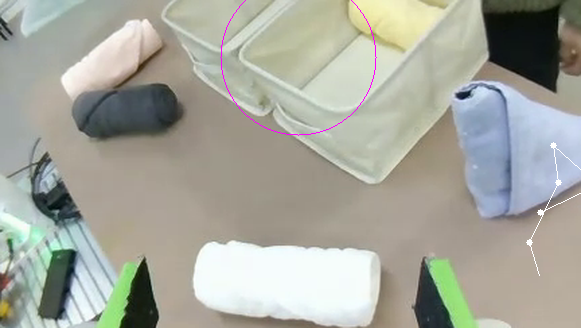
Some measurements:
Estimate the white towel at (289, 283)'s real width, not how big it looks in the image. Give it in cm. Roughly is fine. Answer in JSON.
{"value_cm": 8}
